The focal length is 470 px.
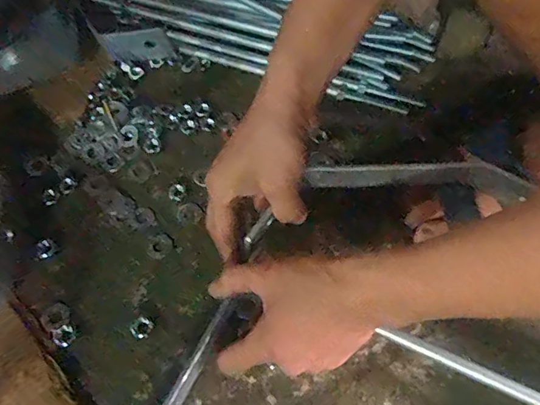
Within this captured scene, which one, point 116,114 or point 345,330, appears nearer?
point 345,330

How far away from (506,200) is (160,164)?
35.4 cm

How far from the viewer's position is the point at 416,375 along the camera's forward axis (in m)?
0.415

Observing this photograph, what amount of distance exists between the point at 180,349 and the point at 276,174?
0.182m

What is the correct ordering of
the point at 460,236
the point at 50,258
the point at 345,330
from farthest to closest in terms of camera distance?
1. the point at 50,258
2. the point at 345,330
3. the point at 460,236

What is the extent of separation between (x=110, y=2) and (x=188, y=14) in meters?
0.101

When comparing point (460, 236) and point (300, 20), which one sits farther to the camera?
point (300, 20)

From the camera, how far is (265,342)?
1.183 ft

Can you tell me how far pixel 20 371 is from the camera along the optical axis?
1.277 feet

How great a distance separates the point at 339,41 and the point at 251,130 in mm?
95

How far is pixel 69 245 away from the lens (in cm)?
46.4

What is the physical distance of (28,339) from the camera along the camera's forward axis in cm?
40.2

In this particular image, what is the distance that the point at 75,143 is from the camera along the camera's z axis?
0.520m

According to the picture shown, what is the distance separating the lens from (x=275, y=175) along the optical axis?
37.1 centimetres

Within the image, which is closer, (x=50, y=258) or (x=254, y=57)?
(x=50, y=258)

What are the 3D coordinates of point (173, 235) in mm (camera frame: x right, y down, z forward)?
(-100, 34, 486)

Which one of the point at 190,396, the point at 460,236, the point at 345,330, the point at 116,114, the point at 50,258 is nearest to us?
the point at 460,236

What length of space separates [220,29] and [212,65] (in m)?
0.047

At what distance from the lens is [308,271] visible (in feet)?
1.154

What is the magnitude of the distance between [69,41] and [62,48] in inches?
0.51

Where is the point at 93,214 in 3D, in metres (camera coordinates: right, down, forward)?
(-0.181, 0.012, 0.485)

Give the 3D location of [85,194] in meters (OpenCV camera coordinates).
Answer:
(-0.193, -0.009, 0.493)

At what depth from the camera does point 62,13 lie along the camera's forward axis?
56.8 centimetres
